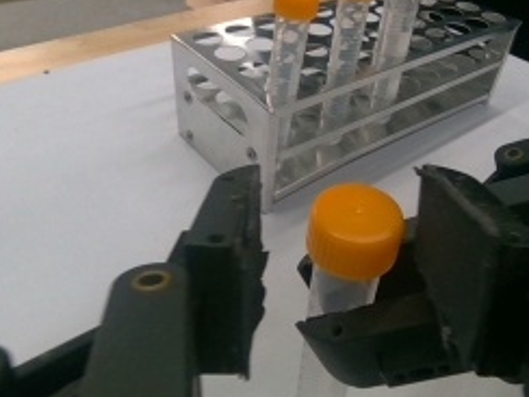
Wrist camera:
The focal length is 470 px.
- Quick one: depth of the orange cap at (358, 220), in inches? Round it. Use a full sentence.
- The distance from the camera to the orange cap at (358, 220) is 4 in.
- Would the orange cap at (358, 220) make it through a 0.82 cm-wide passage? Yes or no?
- No
